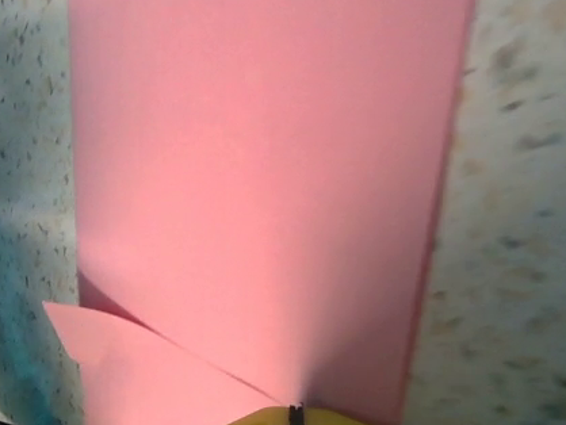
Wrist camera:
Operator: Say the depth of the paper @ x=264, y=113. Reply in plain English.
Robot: About 91 mm.
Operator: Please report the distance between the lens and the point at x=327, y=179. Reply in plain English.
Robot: I'd estimate 84 mm.
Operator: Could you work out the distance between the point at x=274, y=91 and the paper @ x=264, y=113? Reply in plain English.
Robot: roughly 4 mm
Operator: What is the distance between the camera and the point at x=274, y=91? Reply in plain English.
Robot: Estimated at 89 mm.
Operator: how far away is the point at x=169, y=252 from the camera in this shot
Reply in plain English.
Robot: 115 mm or so.
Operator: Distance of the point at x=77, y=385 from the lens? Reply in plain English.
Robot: Looks like 159 mm.
